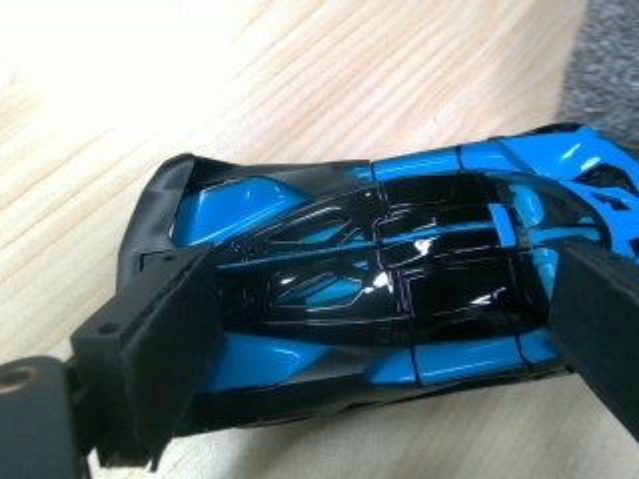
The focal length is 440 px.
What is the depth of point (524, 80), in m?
0.17
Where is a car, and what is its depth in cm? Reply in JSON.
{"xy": [386, 256], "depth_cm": 9.2}
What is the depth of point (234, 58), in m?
0.18
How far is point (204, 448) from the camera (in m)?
0.12
